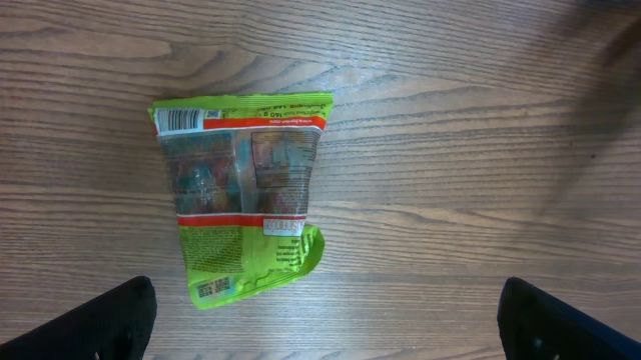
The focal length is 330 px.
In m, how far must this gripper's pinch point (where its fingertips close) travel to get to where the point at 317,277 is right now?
0.233

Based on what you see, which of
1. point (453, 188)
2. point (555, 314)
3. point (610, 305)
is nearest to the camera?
point (555, 314)

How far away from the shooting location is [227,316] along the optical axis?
0.314 meters

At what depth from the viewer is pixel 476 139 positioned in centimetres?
31.2

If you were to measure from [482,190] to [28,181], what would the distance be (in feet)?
1.322

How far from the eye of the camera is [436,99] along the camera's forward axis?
0.297m

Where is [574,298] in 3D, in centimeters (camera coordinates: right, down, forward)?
(29.8, 13.9, 37.9)

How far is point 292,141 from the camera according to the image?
24.6cm

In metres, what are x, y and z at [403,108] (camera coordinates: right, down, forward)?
(0.074, -0.066, 0.294)

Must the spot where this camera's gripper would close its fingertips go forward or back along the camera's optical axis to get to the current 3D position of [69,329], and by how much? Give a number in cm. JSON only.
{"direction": "back", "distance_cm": 3.0}

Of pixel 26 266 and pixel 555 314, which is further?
pixel 26 266

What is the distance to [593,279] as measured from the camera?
1.236 ft

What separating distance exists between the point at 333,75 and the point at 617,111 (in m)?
0.298

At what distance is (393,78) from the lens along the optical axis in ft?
0.940

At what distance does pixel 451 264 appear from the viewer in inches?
13.41

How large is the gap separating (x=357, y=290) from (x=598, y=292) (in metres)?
0.299

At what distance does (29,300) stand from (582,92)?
549mm

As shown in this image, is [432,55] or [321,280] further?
[321,280]

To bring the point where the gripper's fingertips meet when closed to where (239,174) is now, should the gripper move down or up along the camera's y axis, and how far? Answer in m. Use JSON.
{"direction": "up", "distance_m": 0.039}

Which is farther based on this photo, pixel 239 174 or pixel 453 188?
pixel 453 188

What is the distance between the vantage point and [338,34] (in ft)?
0.890

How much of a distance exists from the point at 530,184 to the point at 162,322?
389 millimetres

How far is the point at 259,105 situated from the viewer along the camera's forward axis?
256mm

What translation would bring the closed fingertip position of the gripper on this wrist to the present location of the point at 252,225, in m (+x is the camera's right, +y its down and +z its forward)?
(-0.051, 0.000, 0.151)

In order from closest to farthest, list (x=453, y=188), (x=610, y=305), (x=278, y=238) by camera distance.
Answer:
(x=278, y=238) < (x=453, y=188) < (x=610, y=305)

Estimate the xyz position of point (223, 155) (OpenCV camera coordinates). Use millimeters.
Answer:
(-74, -19, 248)

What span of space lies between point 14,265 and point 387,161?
334 millimetres
